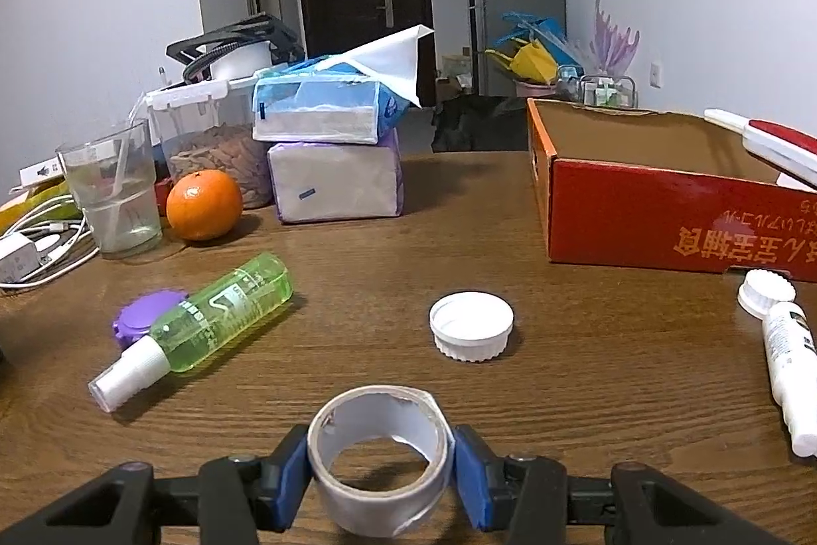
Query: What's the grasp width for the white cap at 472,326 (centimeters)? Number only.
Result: 4.0
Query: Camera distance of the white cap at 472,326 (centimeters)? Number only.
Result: 23.6
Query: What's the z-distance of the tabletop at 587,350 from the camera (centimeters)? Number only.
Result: 23.6
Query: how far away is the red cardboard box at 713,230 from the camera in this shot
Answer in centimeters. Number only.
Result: 26.7
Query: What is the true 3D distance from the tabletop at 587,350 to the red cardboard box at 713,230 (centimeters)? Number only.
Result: 13.5
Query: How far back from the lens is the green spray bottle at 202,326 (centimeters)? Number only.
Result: 24.1
